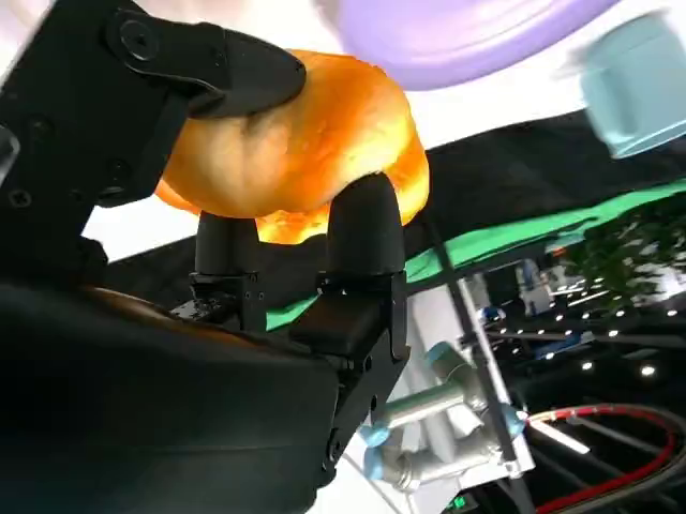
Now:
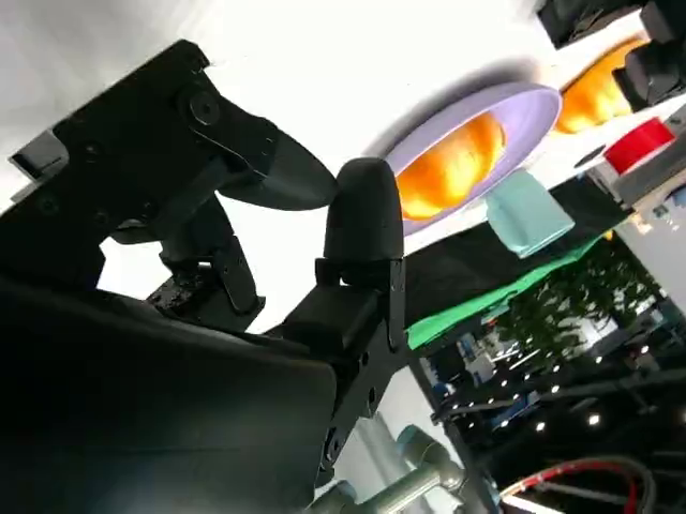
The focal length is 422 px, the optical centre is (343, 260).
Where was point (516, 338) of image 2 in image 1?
[583, 276]
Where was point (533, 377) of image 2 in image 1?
[592, 317]
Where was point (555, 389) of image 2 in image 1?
[613, 333]
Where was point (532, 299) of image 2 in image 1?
[612, 237]
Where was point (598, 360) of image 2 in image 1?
[671, 313]
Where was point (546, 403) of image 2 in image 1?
[599, 344]
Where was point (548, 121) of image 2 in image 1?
out of view
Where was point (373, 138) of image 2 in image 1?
out of view
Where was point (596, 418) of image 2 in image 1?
[651, 369]
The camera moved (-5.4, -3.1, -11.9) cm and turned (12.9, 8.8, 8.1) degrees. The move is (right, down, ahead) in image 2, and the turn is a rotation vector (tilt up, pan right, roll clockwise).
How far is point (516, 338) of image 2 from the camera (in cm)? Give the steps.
Match in image 1: (583, 276)
Lens distortion: small
Corrected for the turn = (583, 276) rotated by (-12.9, -8.8, -8.1) degrees = (515, 340)
Parallax in y = 340 − 338 = 2 px, too small to triangulate
Depth ≈ 454.1 cm
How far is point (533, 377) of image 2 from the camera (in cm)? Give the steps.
Match in image 1: (592, 317)
Lens distortion: small
Corrected for the turn = (592, 317) rotated by (-12.9, -8.8, -8.1) degrees = (532, 379)
Parallax in y = 379 − 377 = 2 px, too small to triangulate
Depth ≈ 470.4 cm
